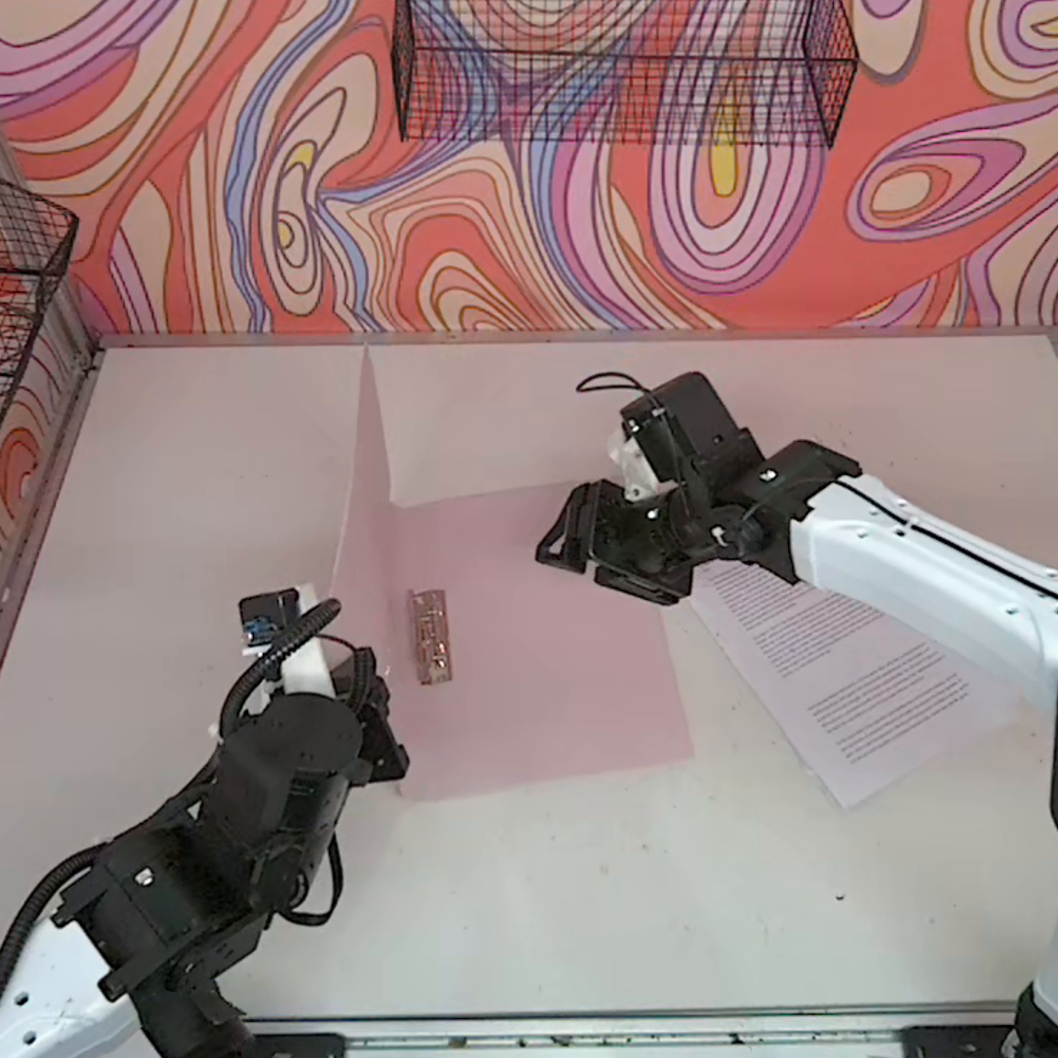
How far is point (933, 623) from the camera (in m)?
0.570
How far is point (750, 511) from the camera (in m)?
0.650
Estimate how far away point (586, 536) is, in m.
0.777
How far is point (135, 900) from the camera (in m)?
0.538
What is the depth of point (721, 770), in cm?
90.3
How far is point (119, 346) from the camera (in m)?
1.258
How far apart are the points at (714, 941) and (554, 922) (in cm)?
12.5
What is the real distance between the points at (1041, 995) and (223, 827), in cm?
50.6
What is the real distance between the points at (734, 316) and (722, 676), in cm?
48.4
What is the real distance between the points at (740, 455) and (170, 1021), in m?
0.508
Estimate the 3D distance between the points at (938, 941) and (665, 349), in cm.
69.0
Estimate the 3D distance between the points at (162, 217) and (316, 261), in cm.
17.0
